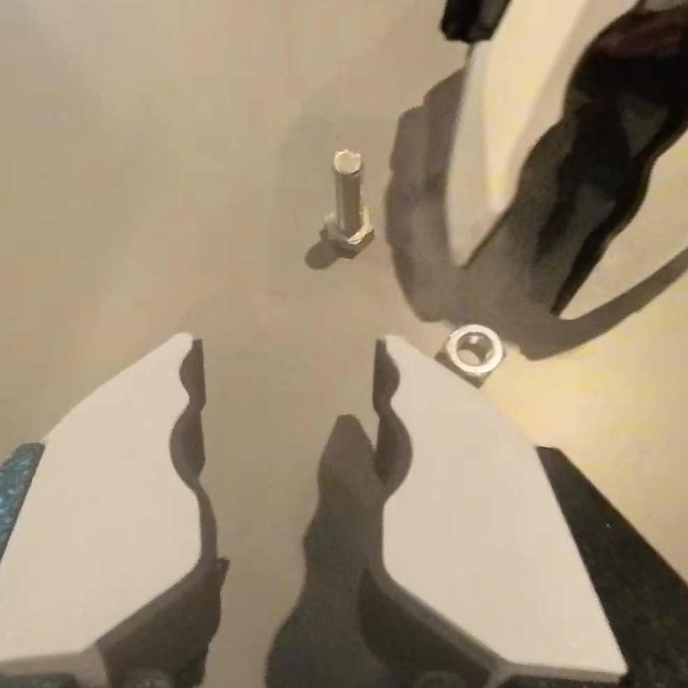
### Depth of the surface at (493, 121) from the viewer in m?
0.150 meters

### distance from camera to the surface at (75, 529) in m?
0.073 meters

### Which of these is closer to the viewer: the surface at (640, 223) or the surface at (185, 593)?
The surface at (185, 593)

### What's the depth to the surface at (24, 245) in m?
0.204 meters

